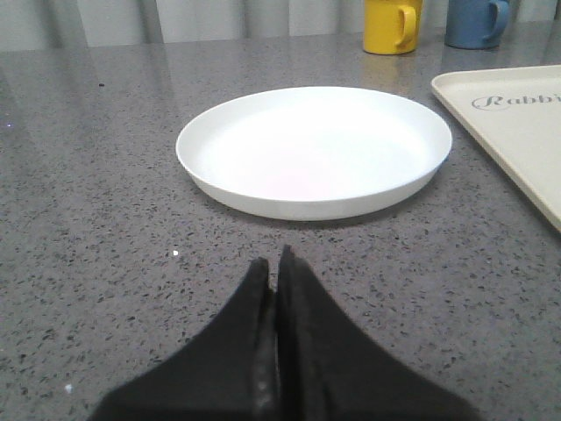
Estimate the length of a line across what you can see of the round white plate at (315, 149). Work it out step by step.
Real size ~ 16.8 cm
Edge pixels: (176, 153), (449, 153)
Size in pixels = 449 - 176 = 273 px
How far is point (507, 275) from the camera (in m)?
0.194
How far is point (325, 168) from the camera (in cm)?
29.0
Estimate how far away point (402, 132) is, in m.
0.322
